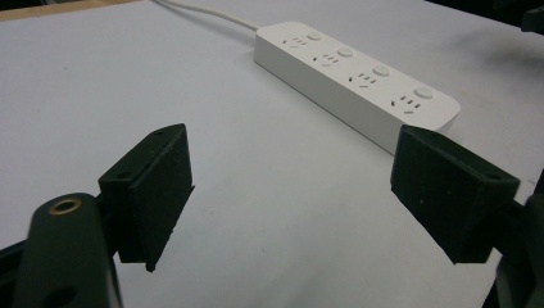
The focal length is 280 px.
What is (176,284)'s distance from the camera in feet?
0.452

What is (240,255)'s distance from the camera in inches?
5.93

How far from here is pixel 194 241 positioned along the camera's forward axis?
0.154 metres

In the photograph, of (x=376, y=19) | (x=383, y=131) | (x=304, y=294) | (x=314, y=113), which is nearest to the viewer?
(x=304, y=294)

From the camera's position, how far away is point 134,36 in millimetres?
330

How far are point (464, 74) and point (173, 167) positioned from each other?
37.1 cm

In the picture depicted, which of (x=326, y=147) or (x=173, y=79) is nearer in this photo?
(x=326, y=147)

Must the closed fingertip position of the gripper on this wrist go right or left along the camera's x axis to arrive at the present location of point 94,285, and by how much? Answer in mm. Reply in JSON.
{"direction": "left", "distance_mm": 41}

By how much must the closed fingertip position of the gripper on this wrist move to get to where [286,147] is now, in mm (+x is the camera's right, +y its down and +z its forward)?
(1, -8, 104)

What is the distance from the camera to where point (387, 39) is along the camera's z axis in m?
0.394

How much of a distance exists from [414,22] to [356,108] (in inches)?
13.29

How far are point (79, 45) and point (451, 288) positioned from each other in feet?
1.300

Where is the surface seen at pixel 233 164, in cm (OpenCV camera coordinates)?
(-2.8, 0.8, 19.8)

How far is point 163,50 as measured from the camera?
31.1 cm

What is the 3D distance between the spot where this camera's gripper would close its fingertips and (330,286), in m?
0.076

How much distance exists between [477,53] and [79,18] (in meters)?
0.537

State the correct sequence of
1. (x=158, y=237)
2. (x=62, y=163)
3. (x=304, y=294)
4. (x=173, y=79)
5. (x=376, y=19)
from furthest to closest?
(x=376, y=19) → (x=173, y=79) → (x=62, y=163) → (x=304, y=294) → (x=158, y=237)

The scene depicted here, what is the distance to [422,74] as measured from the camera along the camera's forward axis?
0.324m

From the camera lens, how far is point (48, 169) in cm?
18.1

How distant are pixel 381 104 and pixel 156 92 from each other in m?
0.193

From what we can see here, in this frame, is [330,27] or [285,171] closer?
[285,171]

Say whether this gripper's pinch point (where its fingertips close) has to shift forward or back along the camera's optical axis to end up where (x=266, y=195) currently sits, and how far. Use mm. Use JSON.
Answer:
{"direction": "forward", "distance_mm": 69}

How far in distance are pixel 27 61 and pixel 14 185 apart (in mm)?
174

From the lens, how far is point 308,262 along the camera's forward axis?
0.496 feet

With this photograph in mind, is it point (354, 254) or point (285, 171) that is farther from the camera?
point (285, 171)

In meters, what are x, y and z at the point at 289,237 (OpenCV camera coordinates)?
(0.010, 0.048, 0.161)

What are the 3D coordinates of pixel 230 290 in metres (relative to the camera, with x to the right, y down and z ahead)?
(-0.021, 0.068, 0.137)
